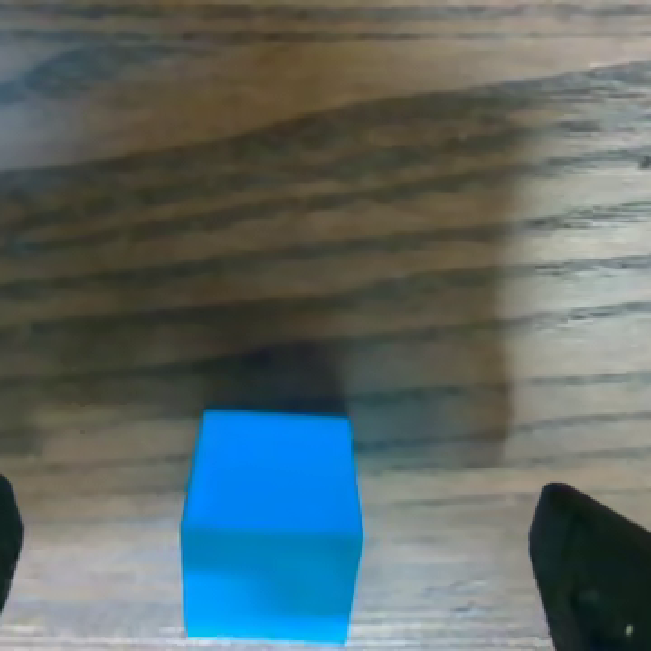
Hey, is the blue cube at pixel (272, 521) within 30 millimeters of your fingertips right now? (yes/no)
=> yes
